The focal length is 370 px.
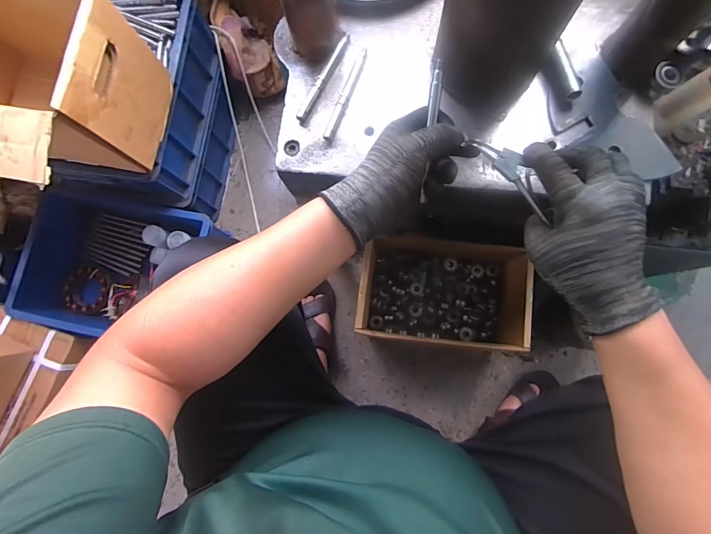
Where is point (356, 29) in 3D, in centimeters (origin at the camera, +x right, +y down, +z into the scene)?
(0.2, -32.2, 50.1)

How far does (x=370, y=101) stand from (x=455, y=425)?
713mm

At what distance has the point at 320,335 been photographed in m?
0.840

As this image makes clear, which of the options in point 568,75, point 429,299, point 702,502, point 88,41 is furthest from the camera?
point 429,299

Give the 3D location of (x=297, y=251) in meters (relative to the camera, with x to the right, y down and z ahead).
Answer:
(-0.053, -0.015, 0.339)

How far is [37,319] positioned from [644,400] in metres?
1.083

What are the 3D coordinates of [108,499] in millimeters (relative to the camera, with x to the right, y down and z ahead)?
(-152, 143, 227)

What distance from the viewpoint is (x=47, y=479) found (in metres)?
0.221

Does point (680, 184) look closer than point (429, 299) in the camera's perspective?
Yes

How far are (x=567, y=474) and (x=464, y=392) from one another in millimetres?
454

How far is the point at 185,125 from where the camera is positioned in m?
0.778

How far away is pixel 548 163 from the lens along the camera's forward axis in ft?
1.067

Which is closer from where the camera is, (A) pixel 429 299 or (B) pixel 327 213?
(B) pixel 327 213

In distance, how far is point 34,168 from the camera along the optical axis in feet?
1.531

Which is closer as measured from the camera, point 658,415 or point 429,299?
point 658,415

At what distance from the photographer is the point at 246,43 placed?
0.867 meters

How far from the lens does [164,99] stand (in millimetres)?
659

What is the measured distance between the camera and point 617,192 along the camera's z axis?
30.7cm

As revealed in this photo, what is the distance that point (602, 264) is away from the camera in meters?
0.304

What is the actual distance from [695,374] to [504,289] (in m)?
0.476

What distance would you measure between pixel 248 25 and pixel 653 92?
825mm

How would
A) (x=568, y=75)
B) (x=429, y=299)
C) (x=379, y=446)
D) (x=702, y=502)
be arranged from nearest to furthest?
(x=702, y=502) < (x=379, y=446) < (x=568, y=75) < (x=429, y=299)

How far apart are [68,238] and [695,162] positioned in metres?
1.243
